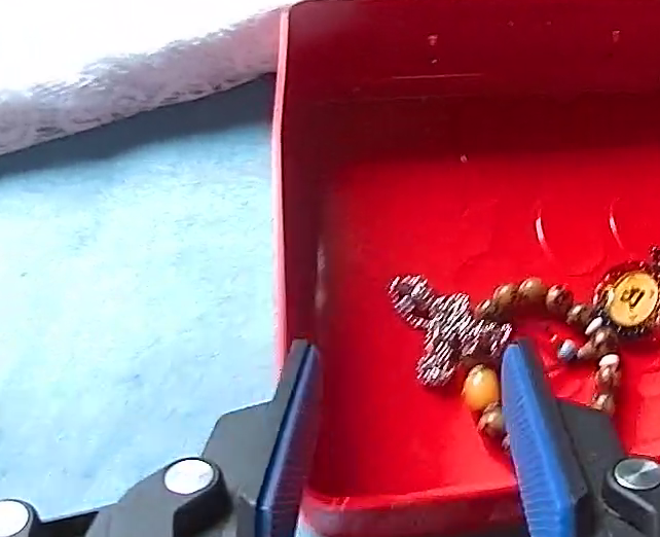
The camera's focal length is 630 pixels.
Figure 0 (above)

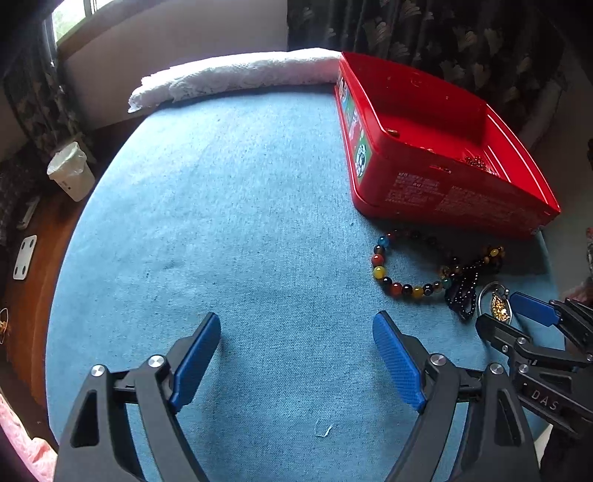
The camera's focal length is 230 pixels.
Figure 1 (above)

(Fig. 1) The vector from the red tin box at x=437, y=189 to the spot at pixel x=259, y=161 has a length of 0.142 m.
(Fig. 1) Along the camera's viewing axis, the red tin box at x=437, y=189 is 0.127 m out.
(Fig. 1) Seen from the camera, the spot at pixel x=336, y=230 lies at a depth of 0.155 m.
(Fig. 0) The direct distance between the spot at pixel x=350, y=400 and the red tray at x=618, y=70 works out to 0.232 m.
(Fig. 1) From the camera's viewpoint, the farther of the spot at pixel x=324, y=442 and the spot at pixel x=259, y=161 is the spot at pixel x=259, y=161.
